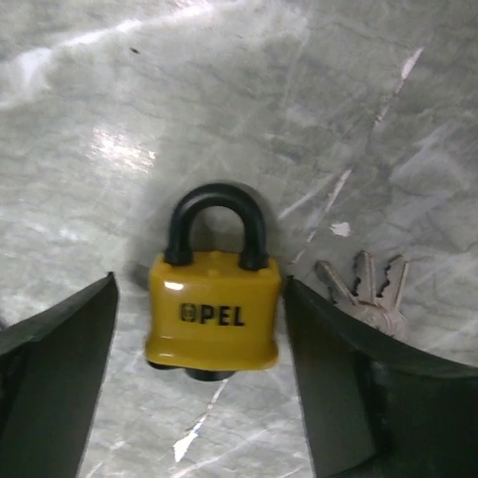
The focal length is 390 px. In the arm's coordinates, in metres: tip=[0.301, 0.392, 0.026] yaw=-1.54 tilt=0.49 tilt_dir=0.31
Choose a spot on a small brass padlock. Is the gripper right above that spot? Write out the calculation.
Small brass padlock: at (213, 299)
Spot straight below the gripper: (199, 285)
Gap right in the picture ≈ 0.008 m
Gap up in the picture ≈ 0.006 m, after correcting for the viewing angle (in raw pixels, the point is below the landing spot)
Picture right, in the arm's axes = (cos(yaw), sin(yaw)) = (cos(-1.54), sin(-1.54)) = (0.031, -1.000)
Picture up, in the arm's axes = (-sin(yaw), cos(yaw)) = (1.000, 0.031)
Move = gap right × picture right + gap up × picture up = 0.008 × (0.031, -1.000) + 0.006 × (1.000, 0.031) = (0.006, -0.008) m
Target = tip + move = (0.301, 0.392) + (0.006, -0.008) = (0.307, 0.384) m
Length of the move = √(0.006² + (-0.008)²) = 0.010 m
Lined up (within 0.02 m)? 0.010 < 0.02, so yes
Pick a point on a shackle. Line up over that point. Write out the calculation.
Shackle: at (211, 194)
Spot straight below the gripper: (199, 285)
Gap right in the picture ≈ 0.006 m
Gap up in the picture ≈ 0.038 m
Picture right, in the arm's axes = (cos(yaw), sin(yaw)) = (cos(-1.54), sin(-1.54)) = (0.031, -1.000)
Picture up, in the arm's axes = (-sin(yaw), cos(yaw)) = (1.000, 0.031)
Move = gap right × picture right + gap up × picture up = 0.006 × (0.031, -1.000) + 0.038 × (1.000, 0.031) = (0.038, -0.005) m
Target = tip + move = (0.301, 0.392) + (0.038, -0.005) = (0.339, 0.387) m
Length of the move = √(0.038² + (-0.005)²) = 0.038 m
Lined up to begin with (within 0.02 m)? 0.038 ≥ 0.02, so no
